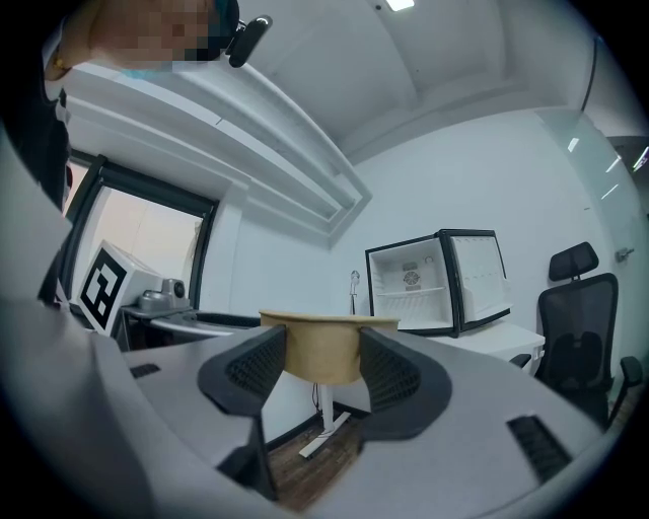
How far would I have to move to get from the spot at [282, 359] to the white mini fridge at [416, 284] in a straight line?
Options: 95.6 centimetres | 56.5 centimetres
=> 95.6 centimetres
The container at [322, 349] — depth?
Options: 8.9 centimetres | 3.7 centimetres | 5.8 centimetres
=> 8.9 centimetres
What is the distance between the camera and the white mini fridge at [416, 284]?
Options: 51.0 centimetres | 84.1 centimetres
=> 84.1 centimetres
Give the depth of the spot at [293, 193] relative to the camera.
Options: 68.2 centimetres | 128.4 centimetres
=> 128.4 centimetres
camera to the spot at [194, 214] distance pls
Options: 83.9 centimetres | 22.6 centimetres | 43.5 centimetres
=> 83.9 centimetres
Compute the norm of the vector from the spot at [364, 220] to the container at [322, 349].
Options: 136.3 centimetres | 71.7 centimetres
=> 136.3 centimetres
